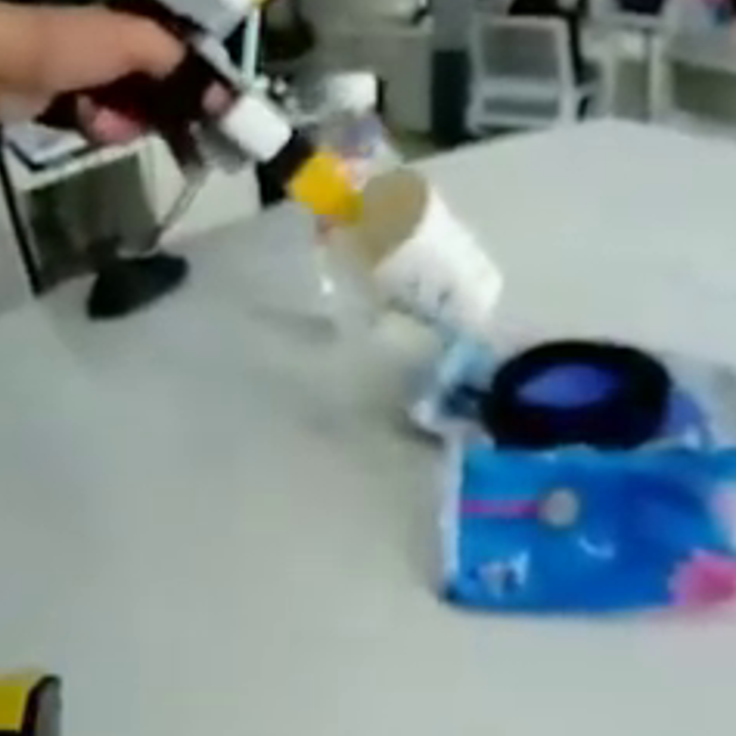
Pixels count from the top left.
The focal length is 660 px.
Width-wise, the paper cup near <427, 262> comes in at 5.4 cm.
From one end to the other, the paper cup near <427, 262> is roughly 9.7 cm.
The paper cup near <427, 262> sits 32.1 cm from the camera.
